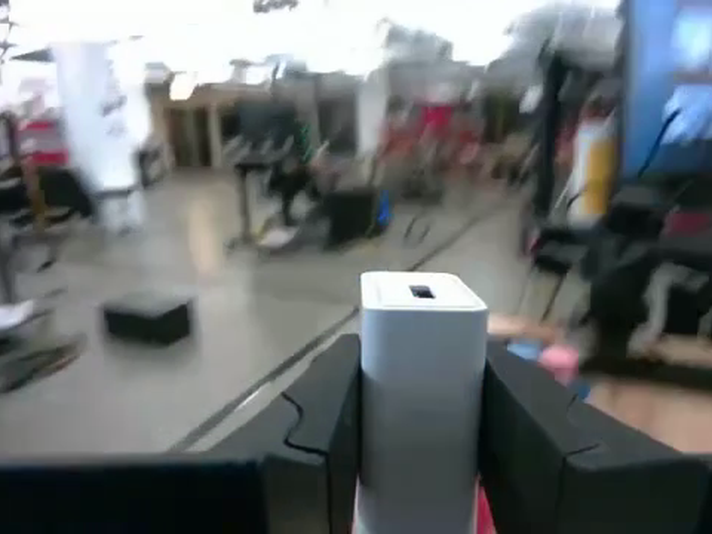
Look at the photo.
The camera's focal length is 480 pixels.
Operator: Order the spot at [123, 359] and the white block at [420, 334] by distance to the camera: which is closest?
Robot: The white block at [420, 334].
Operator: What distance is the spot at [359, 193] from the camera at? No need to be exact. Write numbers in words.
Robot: Three hundred sixty-seven centimetres.
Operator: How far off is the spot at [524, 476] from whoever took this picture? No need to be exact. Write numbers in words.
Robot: Seven centimetres.
